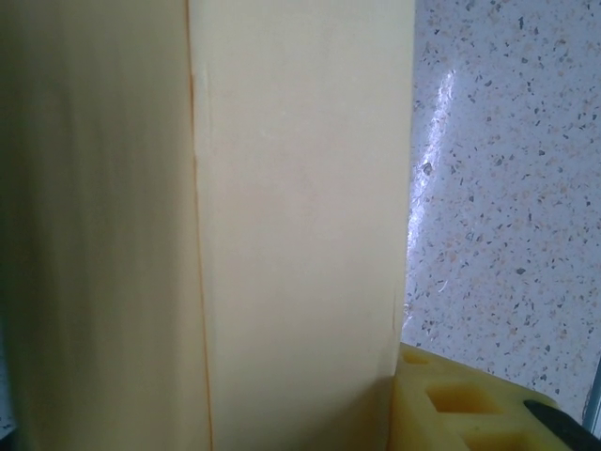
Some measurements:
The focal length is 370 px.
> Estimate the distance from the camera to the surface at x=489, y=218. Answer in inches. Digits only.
7.3
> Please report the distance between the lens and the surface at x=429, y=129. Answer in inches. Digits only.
6.9
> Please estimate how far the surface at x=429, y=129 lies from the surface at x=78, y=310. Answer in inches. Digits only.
6.6
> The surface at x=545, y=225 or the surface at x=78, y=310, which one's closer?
surface at x=78, y=310
